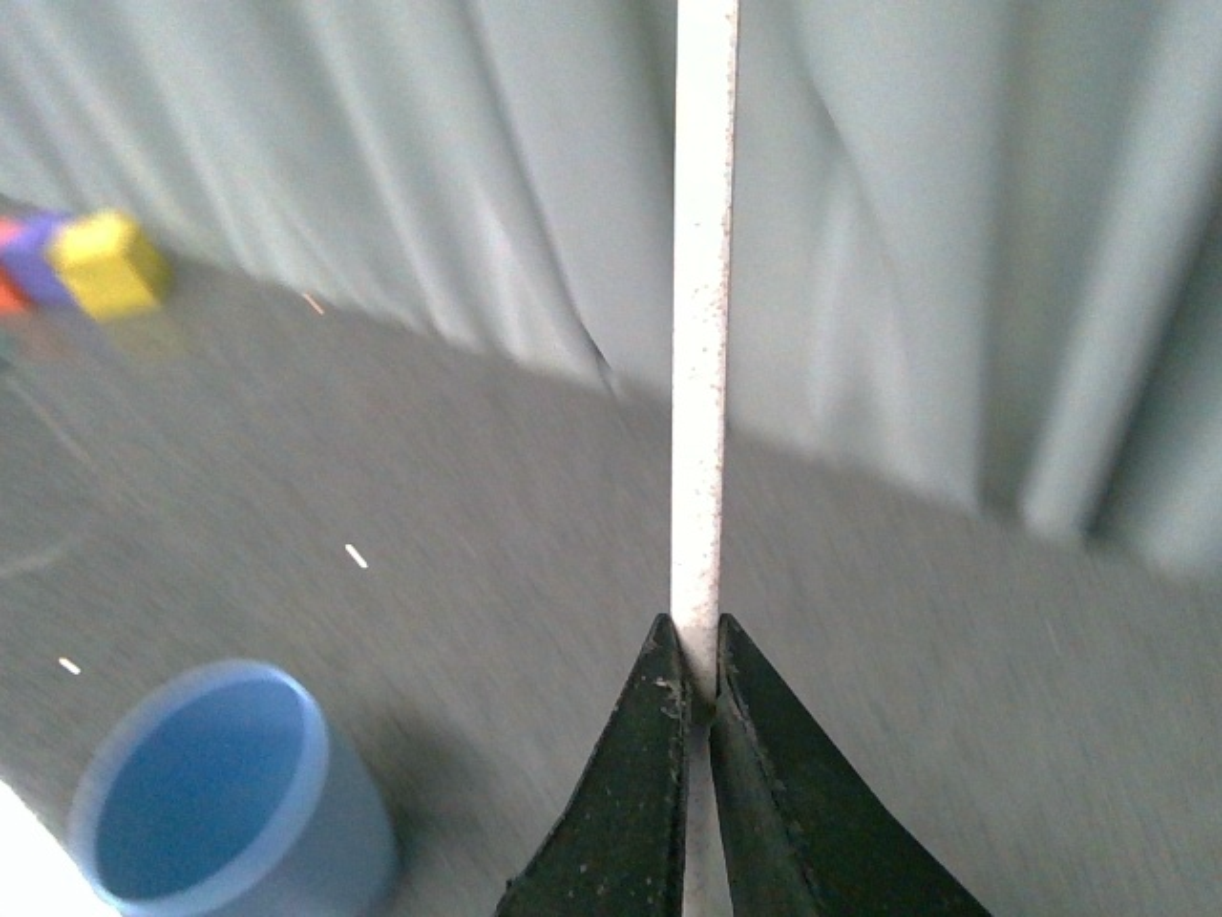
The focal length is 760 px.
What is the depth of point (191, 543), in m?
0.548
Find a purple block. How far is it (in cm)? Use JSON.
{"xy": [23, 258], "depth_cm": 76.0}
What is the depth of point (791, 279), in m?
0.382
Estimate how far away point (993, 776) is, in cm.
34.4
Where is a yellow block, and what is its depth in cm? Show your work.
Pixel: (104, 256)
Endpoints: (76, 220), (144, 313)
Apparent size = sqrt((144 - 76)**2 + (313 - 220)**2) = 115 px
Actual size ~ 11.0 cm
Depth = focal length * actual size / apparent size = 760 * 11.0 / 115 = 72.7 cm
